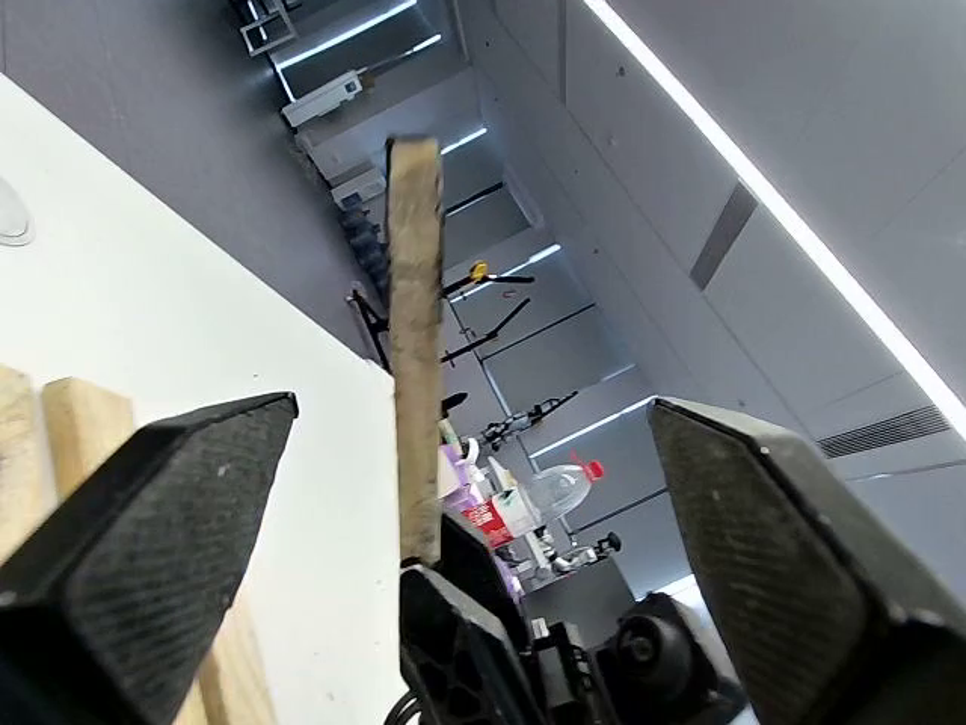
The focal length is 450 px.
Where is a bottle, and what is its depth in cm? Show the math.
Position in the image: (554, 491)
Opposite edges: (528, 481), (548, 522)
Size in pixels = √((548 - 528)² + (522 - 481)²) = 46 px
Real size ≈ 7.8 cm
Distance from the camera = focal length × real size / size in pixels = 450 × 7.8 / 46 = 76.3 cm
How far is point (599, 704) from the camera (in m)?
0.156
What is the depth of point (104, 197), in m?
0.359
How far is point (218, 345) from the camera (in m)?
0.420
